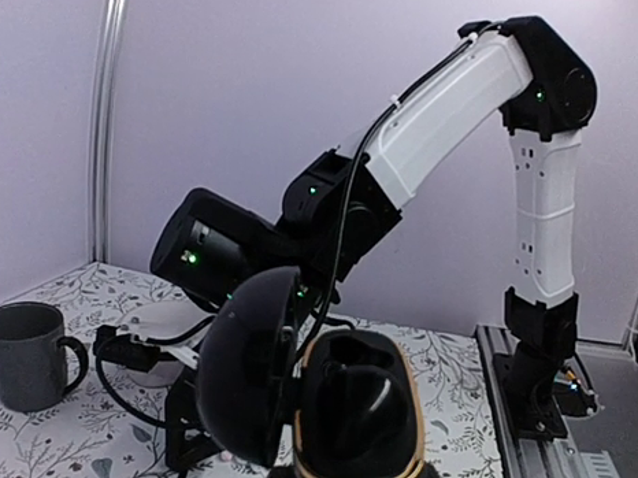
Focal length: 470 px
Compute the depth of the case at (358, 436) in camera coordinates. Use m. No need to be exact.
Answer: 0.07 m.
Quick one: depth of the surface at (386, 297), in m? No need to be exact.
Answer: 0.77 m.
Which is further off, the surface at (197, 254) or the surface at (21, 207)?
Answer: The surface at (21, 207).
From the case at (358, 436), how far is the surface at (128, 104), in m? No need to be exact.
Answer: 0.87 m.
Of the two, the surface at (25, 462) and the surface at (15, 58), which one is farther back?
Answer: The surface at (15, 58).
